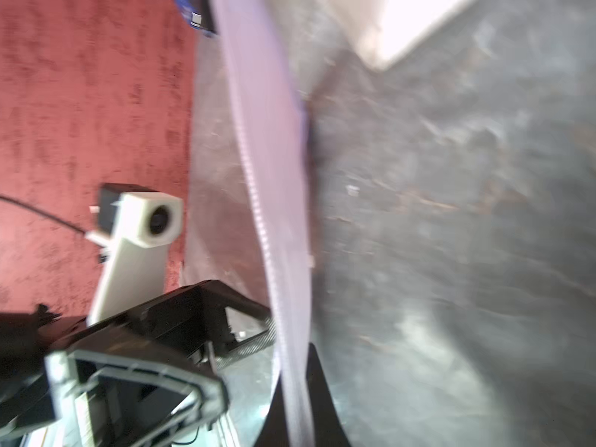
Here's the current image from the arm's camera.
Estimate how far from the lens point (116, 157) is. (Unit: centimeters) 56.2 cm.
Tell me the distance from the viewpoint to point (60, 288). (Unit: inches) 22.4 in.
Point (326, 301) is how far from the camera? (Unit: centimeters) 16.0 cm.
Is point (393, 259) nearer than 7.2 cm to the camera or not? Nope.
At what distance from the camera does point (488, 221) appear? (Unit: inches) 3.4 in.
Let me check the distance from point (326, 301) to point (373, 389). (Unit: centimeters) 4.9 cm.
